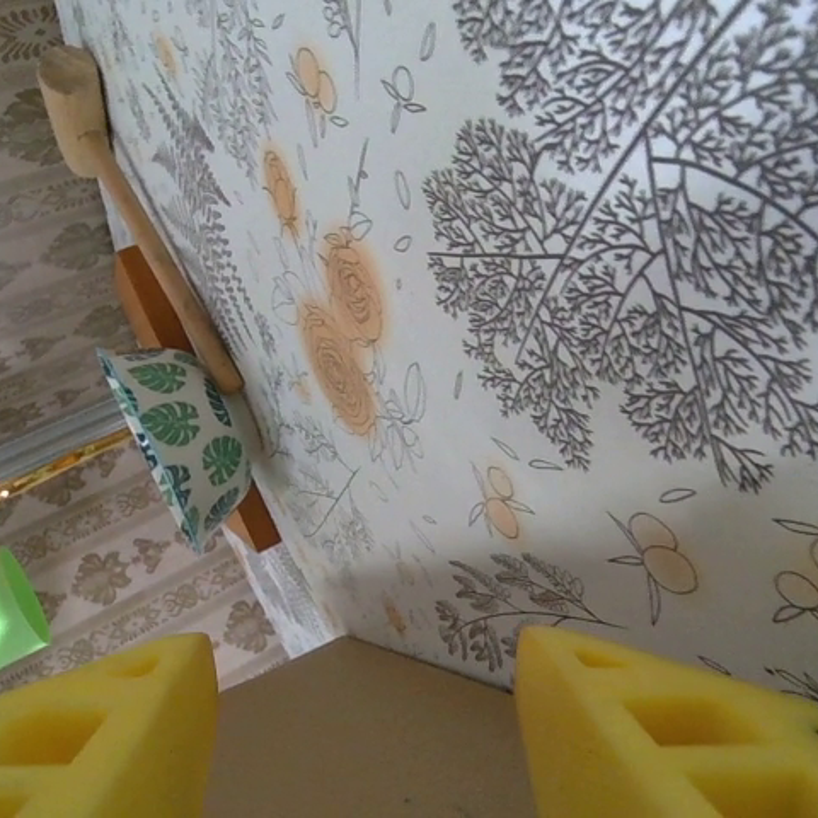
Input: To push the small wooden mallet at 70,84 away from the gripper, which side of it should your hand go on, right or left, as seen from the camera?
Output: right
Input: Ranking the objects by how close they appear to the image's bottom edge, closest first, does the small wooden mallet at 70,84 rank above the wooden handle at 176,288?
Output: no
